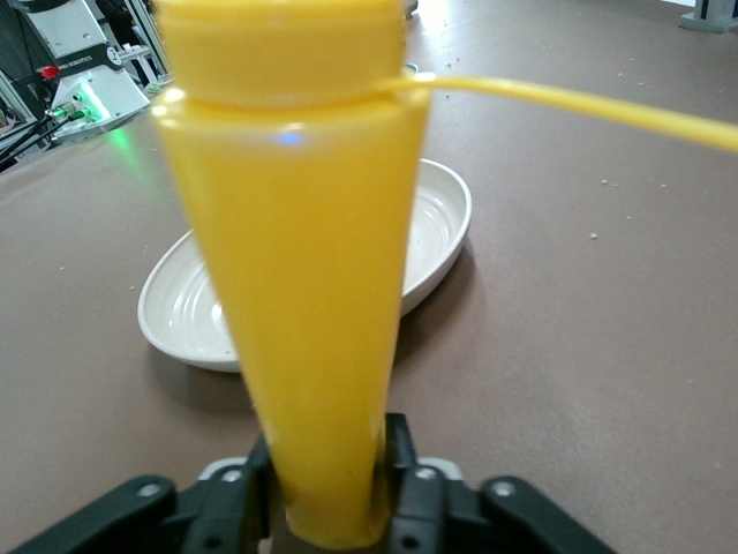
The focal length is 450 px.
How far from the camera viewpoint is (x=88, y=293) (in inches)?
13.36

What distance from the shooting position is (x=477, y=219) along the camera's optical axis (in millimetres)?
272

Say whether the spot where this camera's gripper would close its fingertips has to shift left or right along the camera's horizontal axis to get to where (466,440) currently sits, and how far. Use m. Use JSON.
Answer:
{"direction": "right", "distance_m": 0.044}

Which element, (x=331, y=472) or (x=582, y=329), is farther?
(x=582, y=329)

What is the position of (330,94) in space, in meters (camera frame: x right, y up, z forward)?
(-0.006, 0.025, 0.061)

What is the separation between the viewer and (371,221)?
70 millimetres

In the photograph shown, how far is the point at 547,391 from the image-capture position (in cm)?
16.5

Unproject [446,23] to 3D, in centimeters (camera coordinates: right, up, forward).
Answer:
(14.1, 47.9, 83.2)

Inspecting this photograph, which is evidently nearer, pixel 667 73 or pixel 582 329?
pixel 582 329

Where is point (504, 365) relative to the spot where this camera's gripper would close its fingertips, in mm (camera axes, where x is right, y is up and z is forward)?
(64, 25, 16)

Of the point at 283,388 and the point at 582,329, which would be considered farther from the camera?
the point at 582,329

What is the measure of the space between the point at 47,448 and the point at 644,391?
0.26 meters

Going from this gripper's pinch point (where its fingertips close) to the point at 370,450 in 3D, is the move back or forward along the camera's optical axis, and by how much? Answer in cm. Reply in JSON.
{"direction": "back", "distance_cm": 4.5}

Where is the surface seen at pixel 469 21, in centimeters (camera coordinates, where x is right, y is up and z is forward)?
(17.6, 46.3, 79.7)

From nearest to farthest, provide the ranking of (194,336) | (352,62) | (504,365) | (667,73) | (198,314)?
(352,62)
(504,365)
(194,336)
(198,314)
(667,73)

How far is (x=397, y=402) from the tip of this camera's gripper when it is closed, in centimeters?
2.8

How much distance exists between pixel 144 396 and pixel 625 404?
0.22 meters

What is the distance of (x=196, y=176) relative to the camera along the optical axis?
6.2 centimetres

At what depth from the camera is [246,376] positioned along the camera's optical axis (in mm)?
89

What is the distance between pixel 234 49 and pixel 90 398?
0.24m

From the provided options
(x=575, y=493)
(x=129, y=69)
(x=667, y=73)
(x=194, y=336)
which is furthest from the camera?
(x=129, y=69)

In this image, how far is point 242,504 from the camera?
0.10 metres

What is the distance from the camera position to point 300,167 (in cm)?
6.2

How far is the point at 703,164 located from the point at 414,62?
0.49 metres

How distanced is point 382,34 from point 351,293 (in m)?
0.04

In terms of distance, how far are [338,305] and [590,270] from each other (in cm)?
17.2

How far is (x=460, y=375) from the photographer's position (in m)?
0.18
